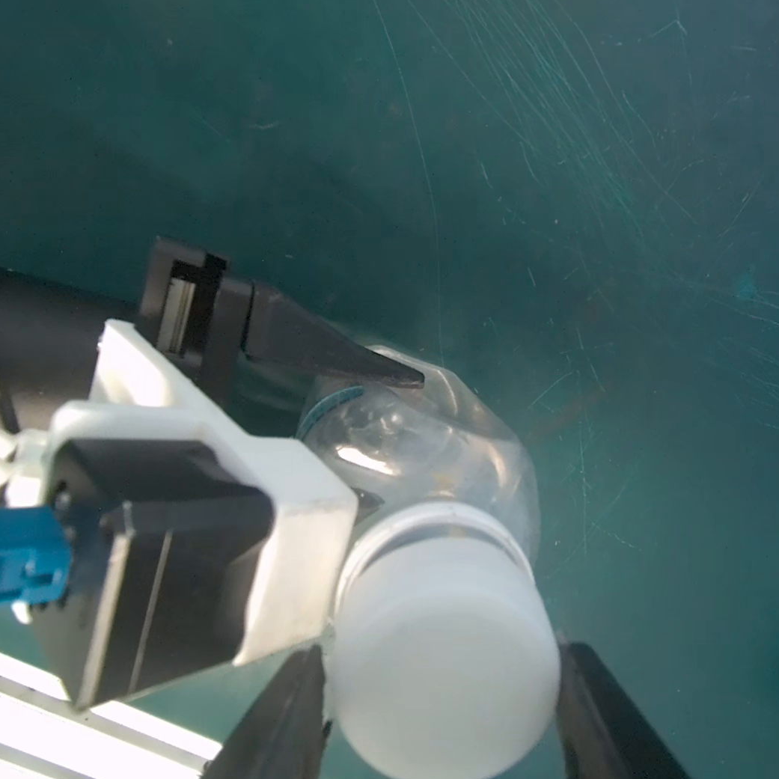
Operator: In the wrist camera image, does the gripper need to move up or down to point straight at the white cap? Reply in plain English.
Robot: Up, in the image.
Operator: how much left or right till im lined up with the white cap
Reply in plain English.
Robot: From here, 0.002 m to the right.
